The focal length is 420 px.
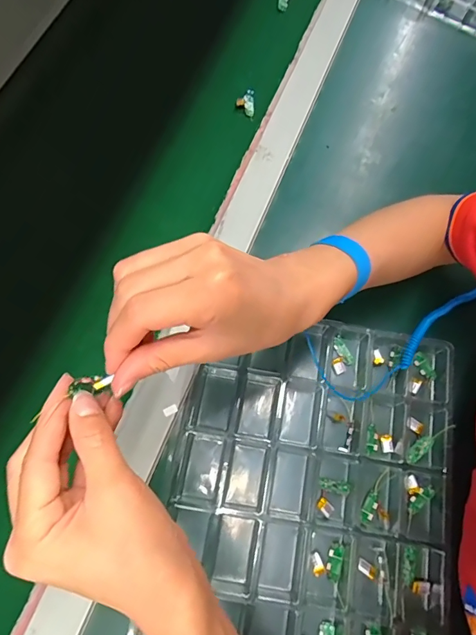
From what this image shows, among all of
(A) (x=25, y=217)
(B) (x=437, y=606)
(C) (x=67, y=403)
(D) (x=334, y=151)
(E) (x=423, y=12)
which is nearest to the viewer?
(C) (x=67, y=403)

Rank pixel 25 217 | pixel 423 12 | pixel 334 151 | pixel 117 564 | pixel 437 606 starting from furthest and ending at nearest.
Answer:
1. pixel 25 217
2. pixel 423 12
3. pixel 334 151
4. pixel 437 606
5. pixel 117 564

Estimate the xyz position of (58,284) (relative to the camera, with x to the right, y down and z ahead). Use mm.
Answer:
(-380, -69, 938)

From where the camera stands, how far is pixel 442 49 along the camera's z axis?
54.0 cm

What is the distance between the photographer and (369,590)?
13.52 inches

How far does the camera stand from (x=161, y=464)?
0.386 m

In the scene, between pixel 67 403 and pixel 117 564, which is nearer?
pixel 117 564

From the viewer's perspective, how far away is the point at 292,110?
1.612 ft

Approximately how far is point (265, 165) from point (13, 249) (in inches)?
25.01

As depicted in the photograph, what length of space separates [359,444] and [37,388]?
0.806m

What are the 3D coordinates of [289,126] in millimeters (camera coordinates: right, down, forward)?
(61, -221, 486)

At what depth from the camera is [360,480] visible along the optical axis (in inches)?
14.49

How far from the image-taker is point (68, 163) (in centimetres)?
82.4

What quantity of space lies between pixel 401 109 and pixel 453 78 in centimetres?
10.2

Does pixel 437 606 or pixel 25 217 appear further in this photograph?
pixel 25 217

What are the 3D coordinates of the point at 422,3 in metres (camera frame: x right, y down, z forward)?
(0.249, -0.420, 0.547)

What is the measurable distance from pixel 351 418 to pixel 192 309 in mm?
234

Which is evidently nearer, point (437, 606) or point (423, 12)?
point (437, 606)

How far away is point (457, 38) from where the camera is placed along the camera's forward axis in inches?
21.24

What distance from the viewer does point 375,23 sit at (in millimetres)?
545

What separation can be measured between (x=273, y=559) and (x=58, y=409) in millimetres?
235

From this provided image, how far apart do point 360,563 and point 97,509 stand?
24.5cm

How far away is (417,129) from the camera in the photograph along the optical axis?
501 millimetres
